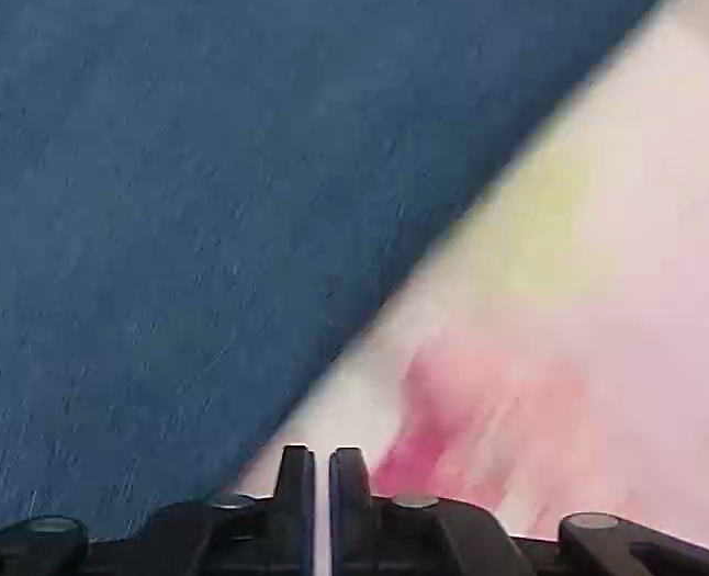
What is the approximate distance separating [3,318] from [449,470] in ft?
0.337

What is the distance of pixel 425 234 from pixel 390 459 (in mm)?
51

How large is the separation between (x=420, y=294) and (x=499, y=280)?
18 millimetres

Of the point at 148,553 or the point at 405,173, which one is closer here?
the point at 148,553

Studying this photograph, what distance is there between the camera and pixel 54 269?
0.574ft

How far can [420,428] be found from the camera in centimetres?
16.6

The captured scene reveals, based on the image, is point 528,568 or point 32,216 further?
point 32,216

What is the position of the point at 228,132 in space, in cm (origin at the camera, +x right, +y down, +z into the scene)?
(-2.9, -3.6, 18.6)

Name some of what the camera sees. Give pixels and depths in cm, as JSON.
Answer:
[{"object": "pants", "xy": [64, 65], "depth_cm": 19.0}]

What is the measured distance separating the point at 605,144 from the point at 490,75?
0.109ft

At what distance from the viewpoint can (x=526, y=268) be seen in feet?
0.591

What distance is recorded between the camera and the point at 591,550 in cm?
8.8

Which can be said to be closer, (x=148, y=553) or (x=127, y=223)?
(x=148, y=553)

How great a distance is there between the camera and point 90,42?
0.629 feet

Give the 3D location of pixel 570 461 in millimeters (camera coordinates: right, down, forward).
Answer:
(45, 36, 164)

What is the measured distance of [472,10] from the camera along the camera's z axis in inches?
7.83

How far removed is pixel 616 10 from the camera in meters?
0.204

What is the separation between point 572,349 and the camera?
0.173m
